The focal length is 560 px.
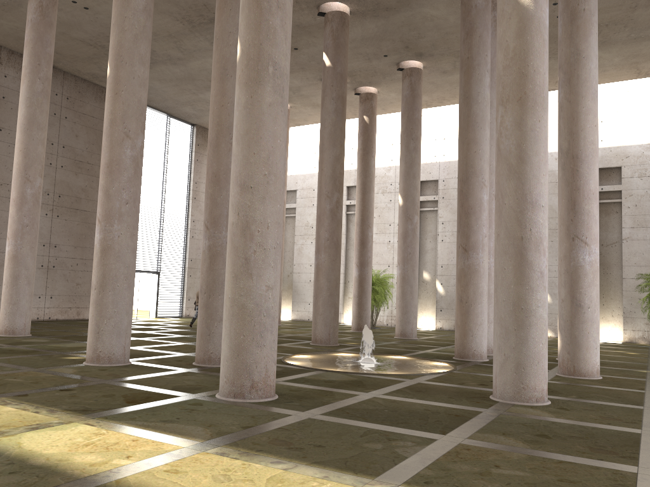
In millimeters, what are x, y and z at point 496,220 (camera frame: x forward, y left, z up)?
(8863, -2703, 355)

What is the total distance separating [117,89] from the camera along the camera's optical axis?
11.1 metres

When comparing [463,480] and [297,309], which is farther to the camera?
[297,309]

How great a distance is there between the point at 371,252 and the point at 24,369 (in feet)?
52.4

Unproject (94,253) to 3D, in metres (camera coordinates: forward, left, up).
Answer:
(10.94, 4.47, -0.19)

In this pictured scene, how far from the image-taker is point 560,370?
1178cm

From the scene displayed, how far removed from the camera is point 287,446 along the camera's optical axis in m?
5.54

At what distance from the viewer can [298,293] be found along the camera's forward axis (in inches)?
1229

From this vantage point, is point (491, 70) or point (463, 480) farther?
point (491, 70)

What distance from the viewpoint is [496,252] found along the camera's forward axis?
881 cm

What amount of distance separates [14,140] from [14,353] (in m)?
13.0

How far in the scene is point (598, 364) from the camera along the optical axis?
11546 millimetres

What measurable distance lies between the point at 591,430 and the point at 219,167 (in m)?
8.06

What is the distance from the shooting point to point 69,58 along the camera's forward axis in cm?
2243

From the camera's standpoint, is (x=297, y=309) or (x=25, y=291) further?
(x=297, y=309)

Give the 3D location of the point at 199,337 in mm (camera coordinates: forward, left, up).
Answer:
(11251, 2506, -1884)

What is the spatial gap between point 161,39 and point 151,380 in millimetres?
15151

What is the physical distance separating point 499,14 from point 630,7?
1069 centimetres

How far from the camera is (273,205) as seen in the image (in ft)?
26.4

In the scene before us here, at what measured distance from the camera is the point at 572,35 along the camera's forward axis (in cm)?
1215

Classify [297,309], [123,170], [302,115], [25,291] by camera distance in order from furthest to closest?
[297,309] > [302,115] > [25,291] > [123,170]

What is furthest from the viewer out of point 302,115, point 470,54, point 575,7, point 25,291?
point 302,115

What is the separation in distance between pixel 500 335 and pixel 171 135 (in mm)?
24567
